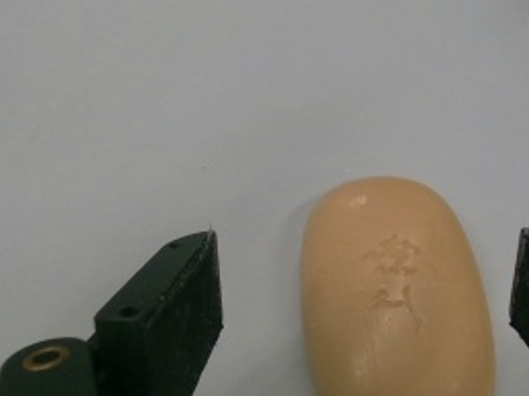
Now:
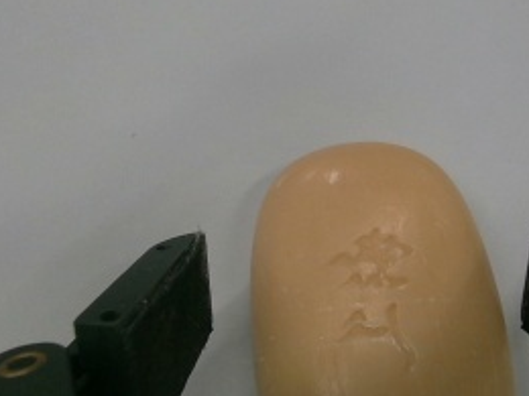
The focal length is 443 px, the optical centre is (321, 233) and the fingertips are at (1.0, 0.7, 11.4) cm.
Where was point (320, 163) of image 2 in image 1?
[351, 190]
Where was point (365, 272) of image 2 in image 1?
[387, 265]
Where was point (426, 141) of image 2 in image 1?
[430, 178]
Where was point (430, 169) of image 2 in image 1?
[433, 196]
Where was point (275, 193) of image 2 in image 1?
[318, 211]
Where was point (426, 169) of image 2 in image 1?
[430, 196]
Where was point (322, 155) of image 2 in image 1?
[352, 185]
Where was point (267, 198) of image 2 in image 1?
[311, 214]
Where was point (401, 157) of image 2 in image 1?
[412, 187]
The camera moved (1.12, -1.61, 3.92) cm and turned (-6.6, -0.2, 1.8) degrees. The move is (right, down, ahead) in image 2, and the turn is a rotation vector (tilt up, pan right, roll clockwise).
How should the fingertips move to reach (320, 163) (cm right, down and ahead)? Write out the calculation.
In image 1: (351, 190)
Lens distortion: small
Without the rotation = (351, 190) rotated by (6.6, 0.2, -1.8) degrees = (351, 137)
Shift in x = 351 - 320 = 31 px
Pixels from centre = 351 - 321 = 30 px
Depth = (focal length · move right - pixels from centre · move ahead) / shift = (443 · 1.12 - 30 · 3.92) / 31 = (496.16 - 117.6) / 31 = 378.56 / 31 = 12.2 cm
Right of the camera = (x - centre x) · depth / focal length = (320 - 321) · 12.2 / 443 = 0.0 cm
Down from the camera = (y - centre y) · depth / focal length = (163 - 233) · 12.2 / 443 = -1.9 cm
From the fingertips = (right, down, depth) - fingertips = (0.0, -1.9, 12.2) - (1.0, 0.7, 11.4) = (-1.0, -2.6, 0.8) cm
Between the fingers? no
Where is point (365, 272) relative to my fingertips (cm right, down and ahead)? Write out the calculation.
In image 1: (387, 265)
Lens distortion: small
Without the rotation = (387, 265) rotated by (6.6, 0.2, -1.8) degrees = (389, 212)
Shift in y = 212 - 272 = -60 px
Pixels from centre = 212 - 233 = -21 px
Depth = (focal length · move down - pixels from centre · move ahead) / shift = (443 · (-1.61) - (-21) · 3.92) / (-60) = (-713.23 - (-82.32)) / (-60) = -630.91 / (-60) = 10.5 cm
Right of the camera = (x - centre x) · depth / focal length = (365 - 321) · 10.5 / 443 = 1.0 cm
Down from the camera = (y - centre y) · depth / focal length = (272 - 233) · 10.5 / 443 = 0.9 cm
From the fingertips = (right, down, depth) - fingertips = (1.0, 0.9, 10.5) - (1.0, 0.7, 11.4) = (0.0, 0.2, -0.9) cm
Between the fingers? yes
